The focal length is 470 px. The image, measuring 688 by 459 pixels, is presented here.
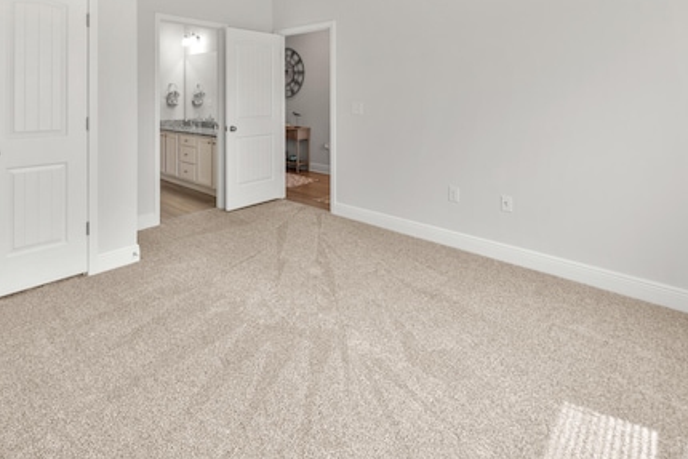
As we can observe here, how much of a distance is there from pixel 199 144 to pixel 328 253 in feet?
9.44

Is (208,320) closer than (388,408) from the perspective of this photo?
No

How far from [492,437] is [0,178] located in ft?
9.61

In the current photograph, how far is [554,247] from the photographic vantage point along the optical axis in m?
3.72

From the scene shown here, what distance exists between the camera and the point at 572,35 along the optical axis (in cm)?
339

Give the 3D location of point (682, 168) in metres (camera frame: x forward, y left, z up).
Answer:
(3.11, -2.01, 0.38)

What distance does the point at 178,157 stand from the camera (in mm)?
6261

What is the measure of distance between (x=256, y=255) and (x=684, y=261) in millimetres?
2836

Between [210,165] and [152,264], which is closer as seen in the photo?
[152,264]

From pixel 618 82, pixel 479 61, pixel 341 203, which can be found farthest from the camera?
pixel 341 203

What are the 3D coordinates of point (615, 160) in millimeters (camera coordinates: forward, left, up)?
(3339, -1762, 470)

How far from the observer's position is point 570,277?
364cm

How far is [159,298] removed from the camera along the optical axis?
286 centimetres

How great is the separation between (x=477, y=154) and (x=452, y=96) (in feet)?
1.79

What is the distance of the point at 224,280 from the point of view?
10.5 ft

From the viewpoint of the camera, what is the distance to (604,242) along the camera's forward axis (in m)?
3.47

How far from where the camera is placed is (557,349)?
8.45 feet

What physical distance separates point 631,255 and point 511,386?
5.65 feet

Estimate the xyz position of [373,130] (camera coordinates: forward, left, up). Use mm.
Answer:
(4715, -269, 1009)

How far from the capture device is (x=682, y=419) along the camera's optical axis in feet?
6.82

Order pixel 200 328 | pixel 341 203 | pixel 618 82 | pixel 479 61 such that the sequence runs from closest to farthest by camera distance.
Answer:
pixel 200 328
pixel 618 82
pixel 479 61
pixel 341 203

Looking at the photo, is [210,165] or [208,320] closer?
[208,320]

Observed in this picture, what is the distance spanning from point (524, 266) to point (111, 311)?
3.02 m
